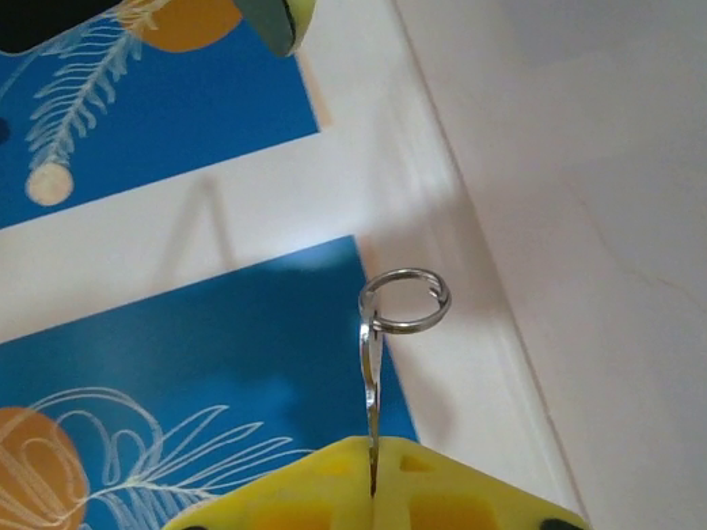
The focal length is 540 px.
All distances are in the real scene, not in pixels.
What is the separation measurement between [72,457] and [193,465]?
0.412ft

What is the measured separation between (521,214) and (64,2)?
0.349 metres

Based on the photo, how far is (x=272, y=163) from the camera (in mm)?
602

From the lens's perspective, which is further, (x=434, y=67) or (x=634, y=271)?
(x=434, y=67)

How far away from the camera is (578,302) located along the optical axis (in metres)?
0.365

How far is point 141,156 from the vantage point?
2.015 feet

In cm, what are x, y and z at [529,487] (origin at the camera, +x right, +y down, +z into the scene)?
(17.4, 21.8, 51.7)

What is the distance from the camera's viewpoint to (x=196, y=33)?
25.25 inches

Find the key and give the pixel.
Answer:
(369,398)

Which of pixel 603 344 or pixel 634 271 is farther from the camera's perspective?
pixel 603 344

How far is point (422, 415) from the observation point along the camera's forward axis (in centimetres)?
53.8

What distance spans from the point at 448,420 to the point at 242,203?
1.049 ft

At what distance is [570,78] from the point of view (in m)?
0.288

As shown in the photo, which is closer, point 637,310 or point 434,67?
point 637,310

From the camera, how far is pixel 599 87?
264 millimetres

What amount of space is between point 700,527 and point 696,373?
10.7 cm

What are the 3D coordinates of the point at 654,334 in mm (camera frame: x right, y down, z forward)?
(162, 38, 281)

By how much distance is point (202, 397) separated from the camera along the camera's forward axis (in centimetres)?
55.6
